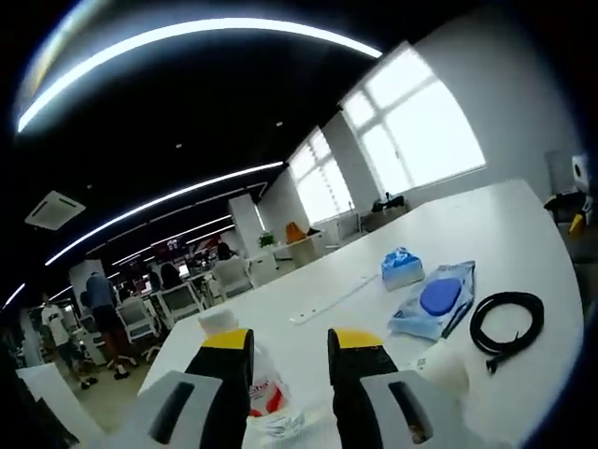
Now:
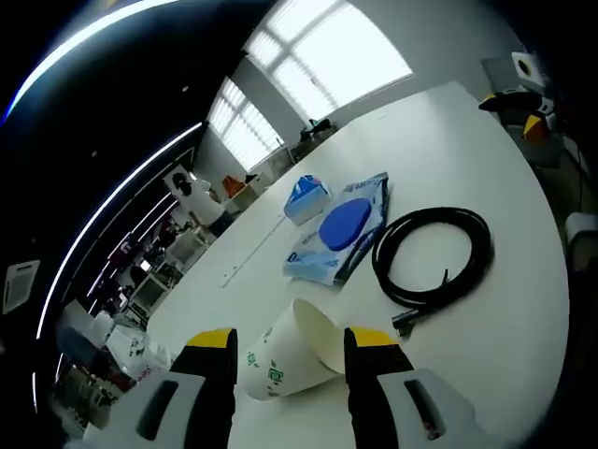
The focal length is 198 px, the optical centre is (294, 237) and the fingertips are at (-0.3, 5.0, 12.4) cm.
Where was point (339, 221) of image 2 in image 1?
[438, 293]
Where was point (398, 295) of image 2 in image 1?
[486, 346]
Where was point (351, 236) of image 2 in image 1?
[449, 306]
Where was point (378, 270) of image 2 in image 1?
[473, 331]
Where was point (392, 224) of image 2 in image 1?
[482, 302]
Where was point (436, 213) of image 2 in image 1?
[511, 295]
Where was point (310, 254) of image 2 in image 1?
[413, 315]
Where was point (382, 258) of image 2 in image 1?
[476, 323]
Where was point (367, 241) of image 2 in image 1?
[462, 311]
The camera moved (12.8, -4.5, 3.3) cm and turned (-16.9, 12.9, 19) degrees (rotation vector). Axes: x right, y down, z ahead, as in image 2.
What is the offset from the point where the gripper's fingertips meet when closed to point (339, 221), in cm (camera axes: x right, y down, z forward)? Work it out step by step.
Match in image 1: (438, 293)
Lens distortion: too large to triangulate
Depth by eye ≈ 31.3 cm
Right of the camera ≈ 7.3 cm
Down from the camera ≈ -2.6 cm
From the fingertips = (right, down, depth) - fingertips = (7.3, -2.6, 31.3) - (-0.3, 5.0, 12.4) = (7.6, -7.6, 18.9) cm
If I closed now, would that point be between the fingertips? no
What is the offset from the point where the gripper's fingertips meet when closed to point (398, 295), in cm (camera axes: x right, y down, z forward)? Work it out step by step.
Match in image 1: (486, 346)
Lens distortion: too large to triangulate
Depth by eye ≈ 15.4 cm
Right of the camera ≈ 9.3 cm
Down from the camera ≈ 5.2 cm
From the fingertips = (right, down, depth) - fingertips = (9.3, 5.2, 15.4) - (-0.3, 5.0, 12.4) = (9.6, 0.2, 3.0) cm
If I closed now, would that point be between the fingertips? no
